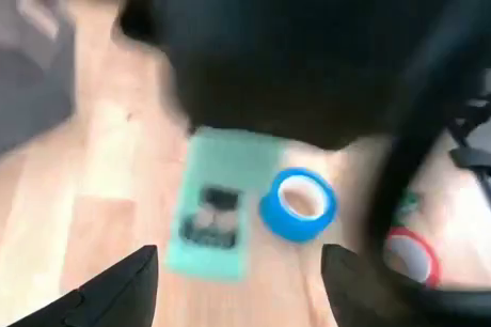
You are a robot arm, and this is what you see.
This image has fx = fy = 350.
* **fingertip distance (the blue tape roll) (cm):** 18.2
